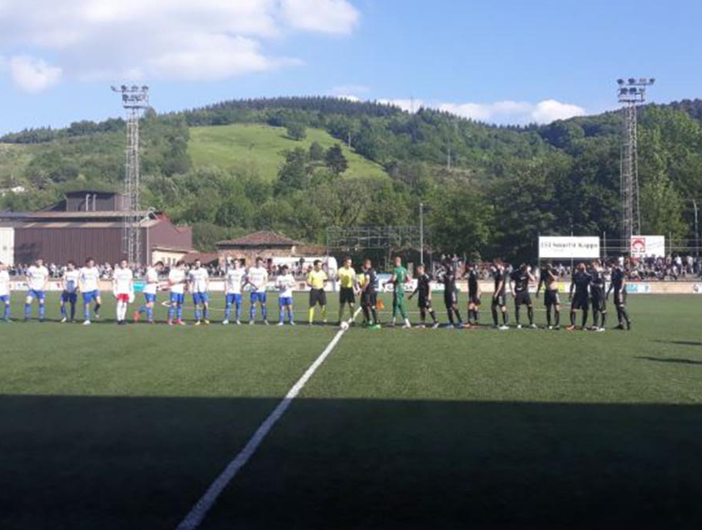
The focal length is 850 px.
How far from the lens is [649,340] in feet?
64.6

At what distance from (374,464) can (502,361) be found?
7.83 meters

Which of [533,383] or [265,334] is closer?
[533,383]

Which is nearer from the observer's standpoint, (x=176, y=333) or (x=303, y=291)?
(x=176, y=333)

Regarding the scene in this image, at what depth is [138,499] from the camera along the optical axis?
6.42m

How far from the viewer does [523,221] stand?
252 feet

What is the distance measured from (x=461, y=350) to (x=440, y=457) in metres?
9.07

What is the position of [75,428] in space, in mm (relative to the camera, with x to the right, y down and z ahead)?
(-2919, 1733, 8957)

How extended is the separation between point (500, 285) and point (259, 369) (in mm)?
10965

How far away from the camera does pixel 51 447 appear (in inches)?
319

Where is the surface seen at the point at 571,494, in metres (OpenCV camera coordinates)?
(1.71, 1.78, 6.65)

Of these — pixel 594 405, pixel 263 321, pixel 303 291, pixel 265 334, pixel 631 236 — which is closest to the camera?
pixel 594 405

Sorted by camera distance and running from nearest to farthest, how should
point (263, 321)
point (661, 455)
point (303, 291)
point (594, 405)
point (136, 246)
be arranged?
point (661, 455) → point (594, 405) → point (263, 321) → point (303, 291) → point (136, 246)

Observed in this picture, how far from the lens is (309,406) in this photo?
10.1m

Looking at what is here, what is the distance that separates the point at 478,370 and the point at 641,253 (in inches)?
1840

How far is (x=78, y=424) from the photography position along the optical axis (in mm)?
9159

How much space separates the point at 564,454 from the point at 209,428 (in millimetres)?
3598

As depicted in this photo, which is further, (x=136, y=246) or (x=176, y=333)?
(x=136, y=246)

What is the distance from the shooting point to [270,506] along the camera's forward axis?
623 cm

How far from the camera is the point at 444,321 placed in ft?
82.8

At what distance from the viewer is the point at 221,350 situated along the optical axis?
16261 millimetres

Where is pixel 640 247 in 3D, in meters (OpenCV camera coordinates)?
(19.19, -1.18, 57.00)

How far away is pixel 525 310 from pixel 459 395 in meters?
20.8
